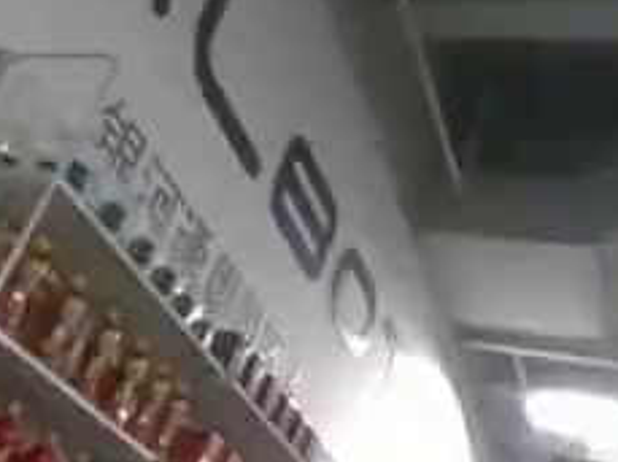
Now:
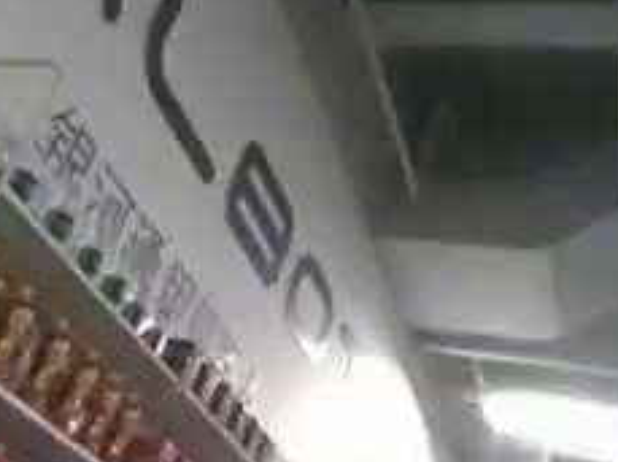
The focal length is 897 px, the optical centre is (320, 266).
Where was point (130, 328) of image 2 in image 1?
[179, 319]
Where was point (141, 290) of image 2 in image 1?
[189, 282]
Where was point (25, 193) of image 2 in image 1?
[80, 185]
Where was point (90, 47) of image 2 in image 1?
[140, 41]
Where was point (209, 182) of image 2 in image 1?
[254, 175]
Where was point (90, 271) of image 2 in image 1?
[141, 263]
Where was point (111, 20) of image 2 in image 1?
[161, 14]
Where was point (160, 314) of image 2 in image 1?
[207, 307]
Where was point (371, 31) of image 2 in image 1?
[416, 24]
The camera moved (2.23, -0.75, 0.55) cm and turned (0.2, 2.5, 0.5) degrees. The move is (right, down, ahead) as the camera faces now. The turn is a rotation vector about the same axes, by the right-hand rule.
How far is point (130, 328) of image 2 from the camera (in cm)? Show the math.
Match in image 1: (179, 319)
Lens distortion: small
Corrected for the turn = (179, 319) rotated by (-0.2, -2.5, -0.5) degrees = (139, 324)
Parallax in x = 139 - 130 = 9 px, too small to triangulate
Depth by eye ≈ 220.8 cm
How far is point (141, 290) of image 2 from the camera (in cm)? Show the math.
Match in image 1: (189, 282)
Lens distortion: small
Corrected for the turn = (189, 282) rotated by (-0.2, -2.5, -0.5) degrees = (149, 287)
Parallax in x = 149 - 141 = 8 px, too small to triangulate
Depth by eye ≈ 293.2 cm
